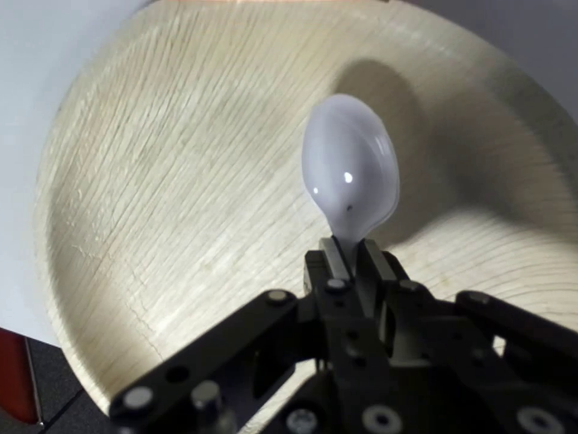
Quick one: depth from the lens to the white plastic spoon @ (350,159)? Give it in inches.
6.3
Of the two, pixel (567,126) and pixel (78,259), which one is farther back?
pixel (78,259)
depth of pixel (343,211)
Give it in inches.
6.6
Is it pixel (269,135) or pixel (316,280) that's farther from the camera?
pixel (269,135)
